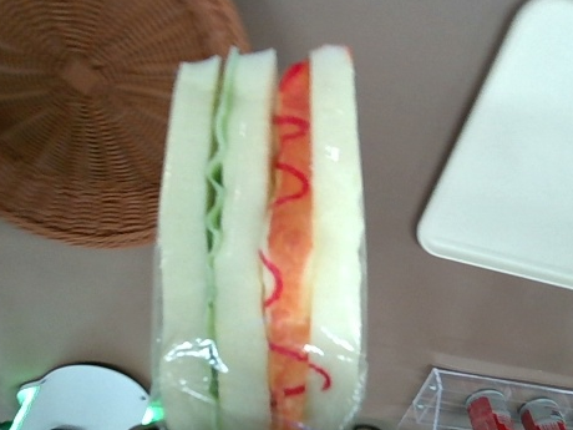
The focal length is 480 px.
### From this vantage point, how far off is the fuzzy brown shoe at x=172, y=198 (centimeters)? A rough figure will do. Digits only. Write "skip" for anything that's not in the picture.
skip

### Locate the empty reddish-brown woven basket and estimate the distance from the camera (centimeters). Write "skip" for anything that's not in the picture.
x=50, y=85, 43 cm

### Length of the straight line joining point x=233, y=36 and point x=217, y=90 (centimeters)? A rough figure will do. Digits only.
25

